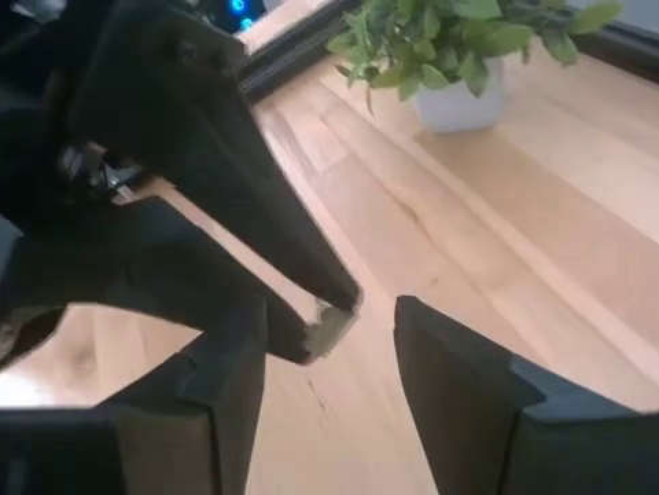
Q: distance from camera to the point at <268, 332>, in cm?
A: about 11.4 centimetres
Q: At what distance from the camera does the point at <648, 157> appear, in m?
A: about 0.299 metres
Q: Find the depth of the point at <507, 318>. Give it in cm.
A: about 27.1 centimetres
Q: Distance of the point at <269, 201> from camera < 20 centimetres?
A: yes
